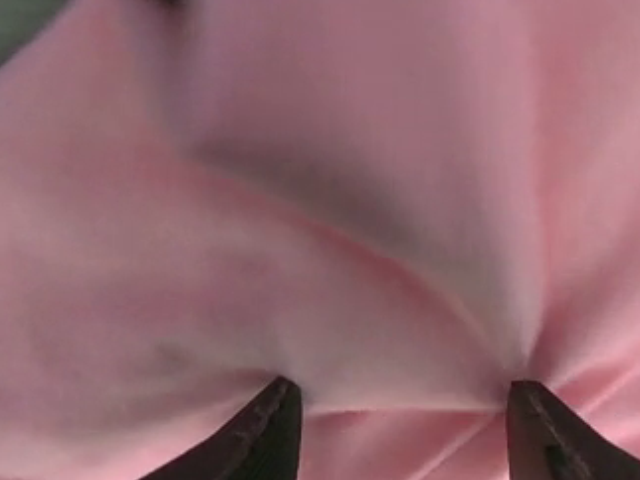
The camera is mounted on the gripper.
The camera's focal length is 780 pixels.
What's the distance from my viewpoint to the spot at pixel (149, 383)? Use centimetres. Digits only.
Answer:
13.7
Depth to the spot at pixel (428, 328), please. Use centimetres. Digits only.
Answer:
13.3
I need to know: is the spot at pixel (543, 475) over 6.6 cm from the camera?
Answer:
yes
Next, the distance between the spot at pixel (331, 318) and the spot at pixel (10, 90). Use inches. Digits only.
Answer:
2.3
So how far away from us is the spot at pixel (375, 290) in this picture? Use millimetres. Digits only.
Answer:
129
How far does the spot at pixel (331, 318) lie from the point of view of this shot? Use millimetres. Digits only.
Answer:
131
